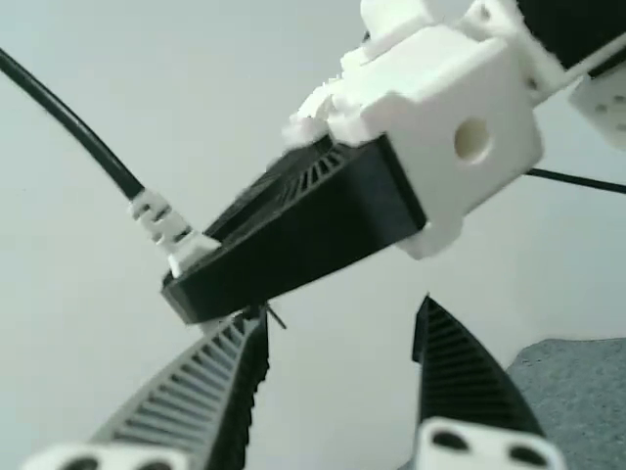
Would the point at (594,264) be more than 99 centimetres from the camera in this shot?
no
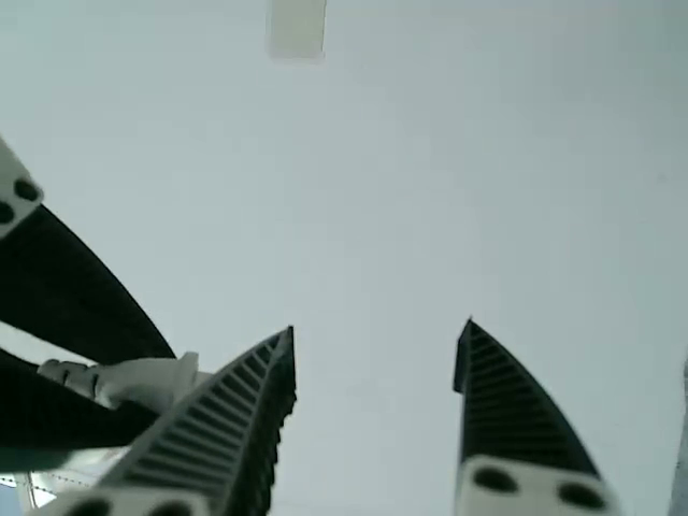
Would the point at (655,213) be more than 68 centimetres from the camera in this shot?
no
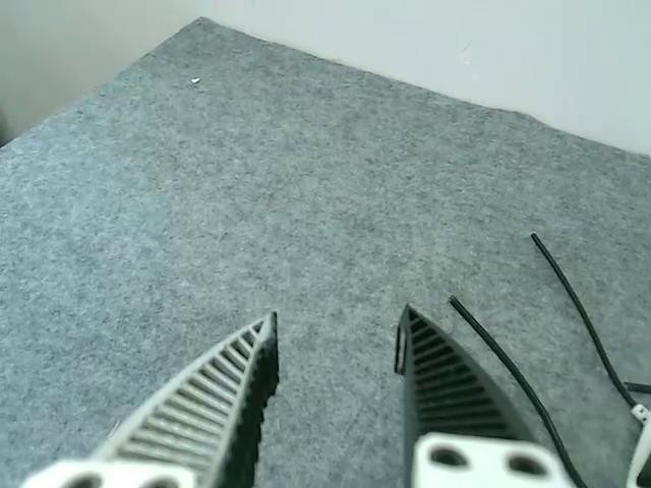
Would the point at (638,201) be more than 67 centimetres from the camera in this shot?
no
